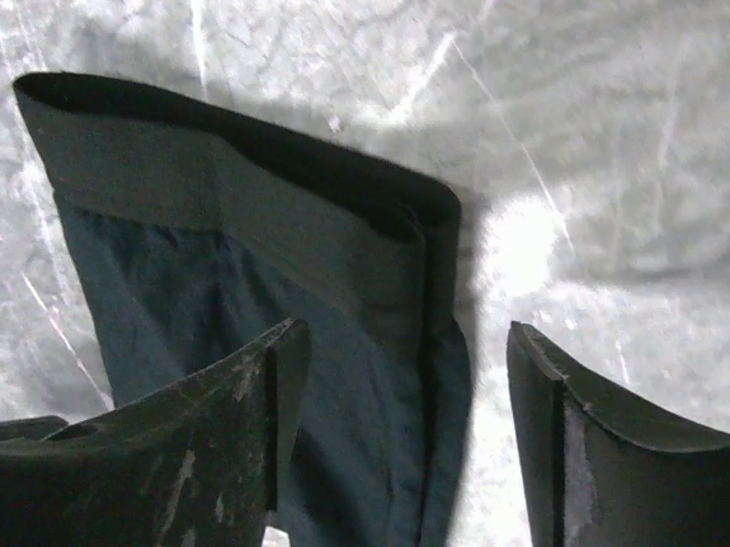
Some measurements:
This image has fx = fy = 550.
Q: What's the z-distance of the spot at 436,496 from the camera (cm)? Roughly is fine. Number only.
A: 23
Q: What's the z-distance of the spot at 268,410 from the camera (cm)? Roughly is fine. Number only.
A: 11
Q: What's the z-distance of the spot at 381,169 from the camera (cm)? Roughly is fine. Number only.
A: 17
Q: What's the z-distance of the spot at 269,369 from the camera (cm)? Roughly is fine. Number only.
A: 12
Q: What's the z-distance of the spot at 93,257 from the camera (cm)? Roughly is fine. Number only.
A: 23
